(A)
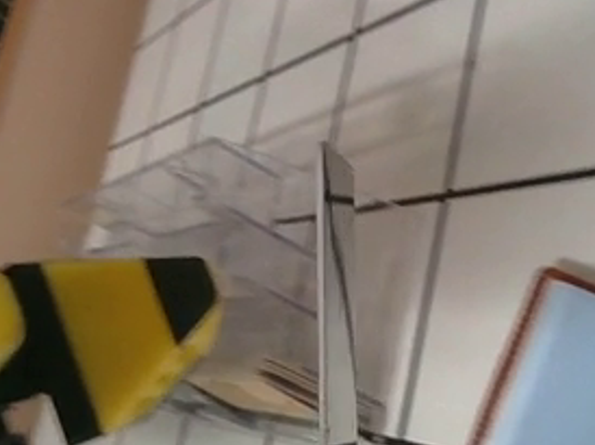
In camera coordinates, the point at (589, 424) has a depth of 245 mm.
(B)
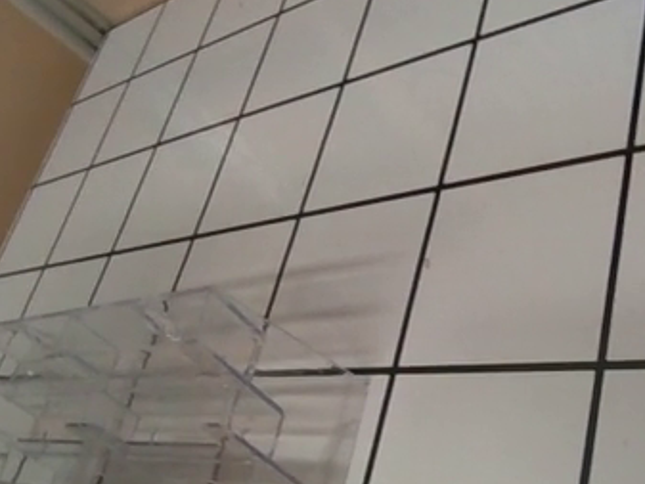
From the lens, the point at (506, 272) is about 326 mm away.
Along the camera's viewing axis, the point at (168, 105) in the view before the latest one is 688 mm out.
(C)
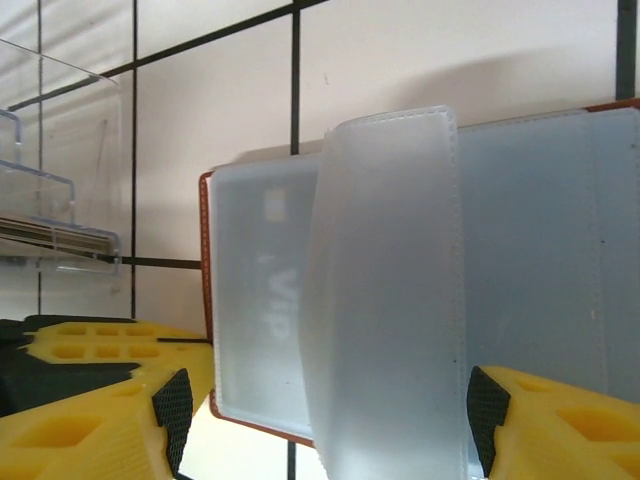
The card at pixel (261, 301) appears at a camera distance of 141 mm.
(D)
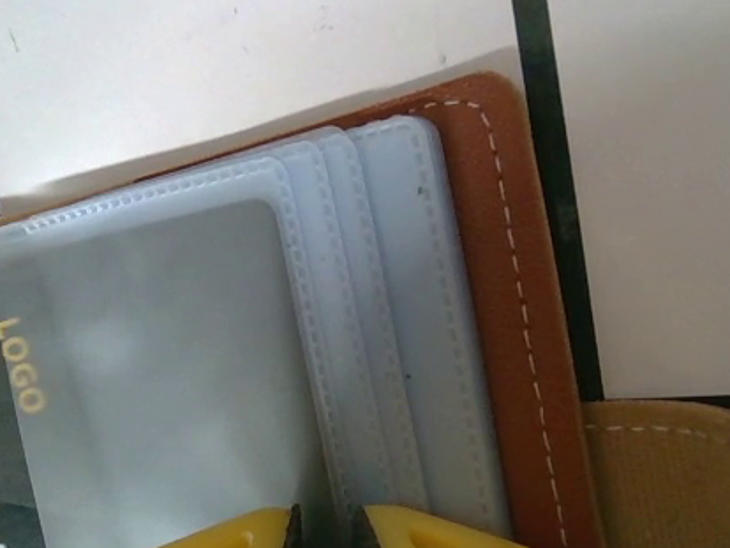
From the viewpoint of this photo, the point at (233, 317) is 89 mm away.
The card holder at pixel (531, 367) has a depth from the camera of 80 mm.
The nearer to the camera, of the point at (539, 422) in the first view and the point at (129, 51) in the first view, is the point at (539, 422) in the first view.
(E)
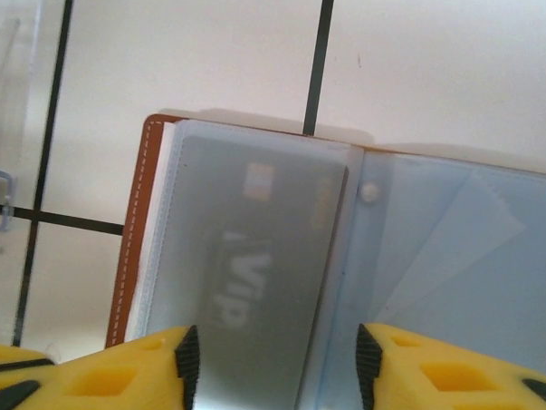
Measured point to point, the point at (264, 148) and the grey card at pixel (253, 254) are 34 mm apart.
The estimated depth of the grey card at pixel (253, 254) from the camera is 112 mm.
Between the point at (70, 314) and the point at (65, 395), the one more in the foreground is the point at (65, 395).
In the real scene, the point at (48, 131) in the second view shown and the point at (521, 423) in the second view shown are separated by 683 mm, point to point.
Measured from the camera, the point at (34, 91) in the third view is 254 mm away.
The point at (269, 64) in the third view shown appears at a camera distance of 154 mm.
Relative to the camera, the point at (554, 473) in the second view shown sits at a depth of 261 mm.
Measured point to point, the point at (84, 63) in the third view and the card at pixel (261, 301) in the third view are 187 mm apart.
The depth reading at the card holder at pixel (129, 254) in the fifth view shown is 127 mm.
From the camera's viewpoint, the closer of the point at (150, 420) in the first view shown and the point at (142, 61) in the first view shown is the point at (150, 420) in the first view shown.
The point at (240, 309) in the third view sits 146 mm from the camera.
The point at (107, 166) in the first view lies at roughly 791 mm from the camera.
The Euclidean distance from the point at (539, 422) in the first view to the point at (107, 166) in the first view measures 594 mm.
